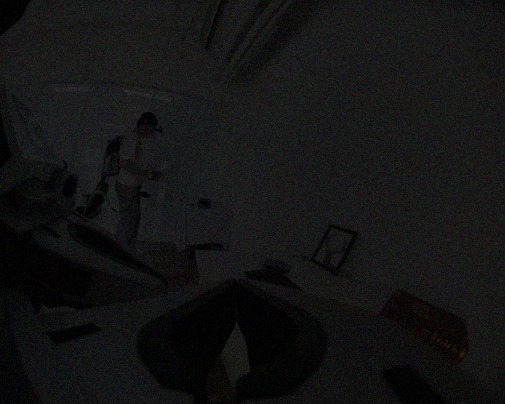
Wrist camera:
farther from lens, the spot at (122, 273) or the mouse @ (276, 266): the mouse @ (276, 266)
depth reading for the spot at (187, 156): 7.5 ft
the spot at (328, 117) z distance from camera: 2.7 ft
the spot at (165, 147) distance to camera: 7.0 ft
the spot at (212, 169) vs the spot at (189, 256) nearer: the spot at (189, 256)
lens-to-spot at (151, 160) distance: 6.7 ft
